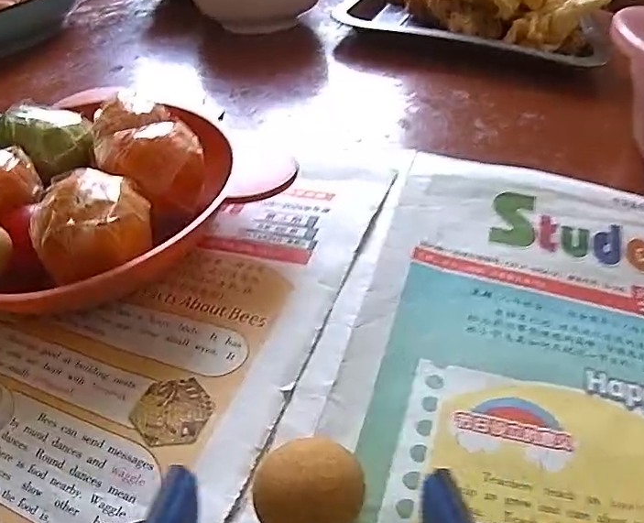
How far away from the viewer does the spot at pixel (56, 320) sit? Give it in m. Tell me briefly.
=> The depth of the spot at pixel (56, 320) is 0.185 metres.
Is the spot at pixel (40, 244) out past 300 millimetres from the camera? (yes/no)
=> no
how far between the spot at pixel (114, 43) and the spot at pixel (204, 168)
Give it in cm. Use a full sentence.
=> The distance separating the spot at pixel (114, 43) and the spot at pixel (204, 168) is roughly 29.0 centimetres.
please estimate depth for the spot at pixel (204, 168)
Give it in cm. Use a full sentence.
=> Seen from the camera, the spot at pixel (204, 168) lies at a depth of 22.4 centimetres.
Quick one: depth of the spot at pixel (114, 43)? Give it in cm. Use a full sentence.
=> Looking through the camera, the spot at pixel (114, 43) is about 43.5 centimetres away.
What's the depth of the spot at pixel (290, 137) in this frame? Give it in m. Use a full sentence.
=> The spot at pixel (290, 137) lies at roughly 0.277 metres from the camera.
